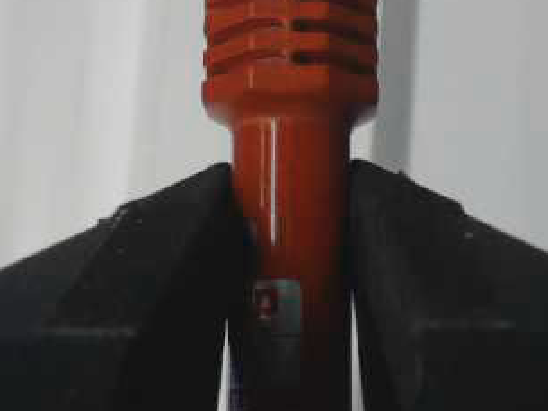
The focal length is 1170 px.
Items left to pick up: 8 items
Prompt: What's the 3D distance the ribbed handle at x=291, y=42 to pixel x=277, y=203?
Response: Looks like 20 millimetres.

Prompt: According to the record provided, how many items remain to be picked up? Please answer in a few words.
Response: 8 items

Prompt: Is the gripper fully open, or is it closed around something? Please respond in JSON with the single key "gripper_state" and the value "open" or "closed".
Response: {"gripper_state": "closed"}

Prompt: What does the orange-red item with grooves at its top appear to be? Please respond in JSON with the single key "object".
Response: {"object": "cylindrical handle-like item"}

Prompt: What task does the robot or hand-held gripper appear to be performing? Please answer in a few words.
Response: Grasping an orange-red cylindrical item

